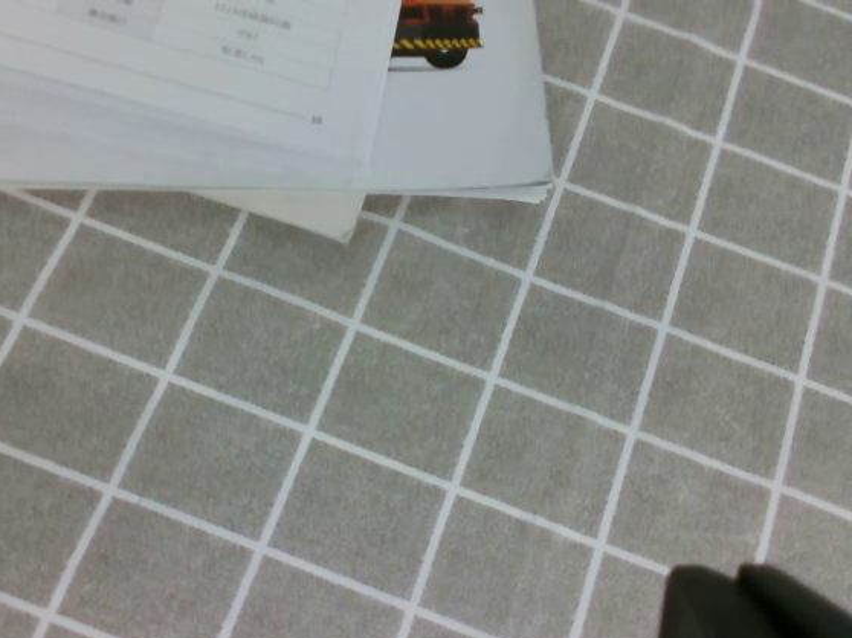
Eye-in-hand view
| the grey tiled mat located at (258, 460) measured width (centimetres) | 4 |
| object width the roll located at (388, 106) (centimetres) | No roll in this image. |
